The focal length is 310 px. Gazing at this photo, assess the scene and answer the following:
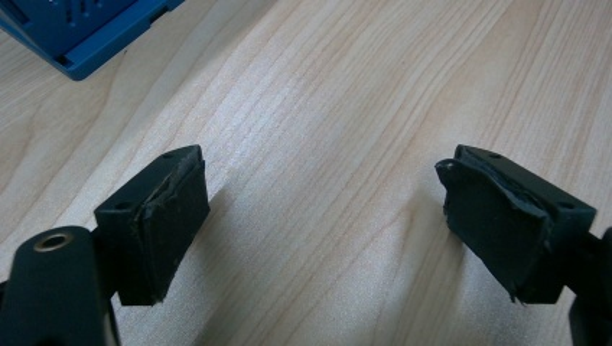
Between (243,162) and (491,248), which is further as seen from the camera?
(243,162)

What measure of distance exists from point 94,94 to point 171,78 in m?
0.029

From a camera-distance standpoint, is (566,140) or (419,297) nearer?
(419,297)

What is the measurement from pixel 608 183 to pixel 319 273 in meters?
0.105

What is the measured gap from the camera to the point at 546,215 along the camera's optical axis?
6.1 centimetres

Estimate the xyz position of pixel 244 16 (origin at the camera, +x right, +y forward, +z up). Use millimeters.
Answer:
(-27, 138, 70)

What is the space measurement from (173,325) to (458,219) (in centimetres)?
8.5

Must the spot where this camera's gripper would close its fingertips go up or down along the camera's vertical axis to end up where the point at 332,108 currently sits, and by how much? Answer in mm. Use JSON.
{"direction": "up", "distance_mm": 26}

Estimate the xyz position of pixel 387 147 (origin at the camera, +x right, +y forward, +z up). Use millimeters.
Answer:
(29, 112, 9)

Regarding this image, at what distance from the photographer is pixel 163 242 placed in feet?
0.219

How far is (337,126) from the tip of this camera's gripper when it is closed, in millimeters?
20

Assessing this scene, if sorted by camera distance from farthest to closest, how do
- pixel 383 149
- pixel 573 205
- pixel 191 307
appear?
pixel 383 149
pixel 191 307
pixel 573 205

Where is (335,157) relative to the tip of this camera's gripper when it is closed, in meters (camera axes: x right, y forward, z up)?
(0.000, -0.001, 0.007)

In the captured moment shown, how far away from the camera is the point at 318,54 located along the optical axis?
5.11 inches

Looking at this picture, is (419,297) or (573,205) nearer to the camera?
(573,205)

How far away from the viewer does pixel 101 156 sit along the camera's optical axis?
0.109 meters

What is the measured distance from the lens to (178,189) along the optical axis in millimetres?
72

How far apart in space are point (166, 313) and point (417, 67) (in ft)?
0.413

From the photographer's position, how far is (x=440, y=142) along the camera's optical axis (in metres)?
0.114

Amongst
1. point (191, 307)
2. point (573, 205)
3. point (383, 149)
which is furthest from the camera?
point (383, 149)

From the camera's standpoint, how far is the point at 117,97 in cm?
12.0

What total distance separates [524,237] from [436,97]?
71mm

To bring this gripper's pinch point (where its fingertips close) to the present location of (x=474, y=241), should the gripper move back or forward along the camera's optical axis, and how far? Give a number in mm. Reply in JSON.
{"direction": "back", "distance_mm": 32}

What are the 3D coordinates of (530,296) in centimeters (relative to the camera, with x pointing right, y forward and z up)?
(4.8, 6.6, -2.6)

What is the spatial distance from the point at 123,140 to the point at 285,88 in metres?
0.062

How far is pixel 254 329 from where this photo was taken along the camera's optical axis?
88 millimetres

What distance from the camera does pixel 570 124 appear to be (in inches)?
4.62
